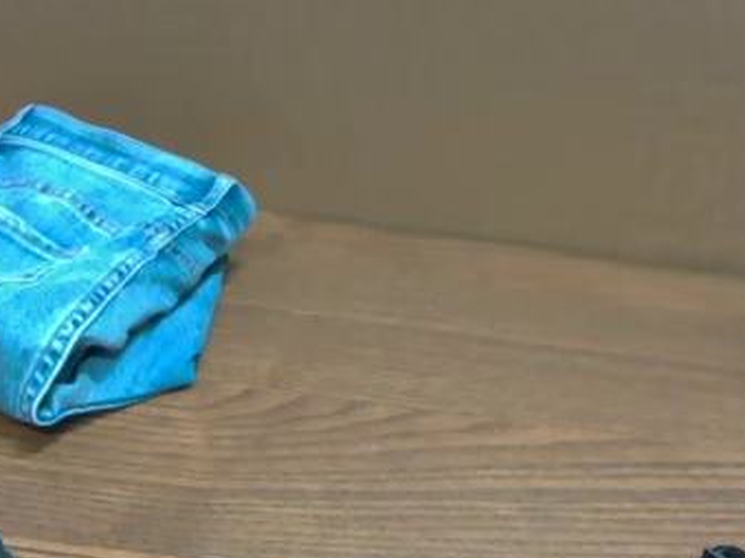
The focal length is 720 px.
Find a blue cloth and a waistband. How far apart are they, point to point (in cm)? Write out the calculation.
Blue cloth: at (29, 251), depth ≈ 39.8 cm
Waistband: at (181, 179), depth ≈ 47.5 cm
Offset in the image plane ≈ 8.6 cm
Depth offset = 47.5 − 39.8 = 7.7 cm
Total distance = √(offset in the image plane² + depth offset²) = √(8.6² + 7.7²) = 11.5 cm
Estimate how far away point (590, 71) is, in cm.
54.4
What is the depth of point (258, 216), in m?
0.602
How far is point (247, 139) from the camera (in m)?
0.581
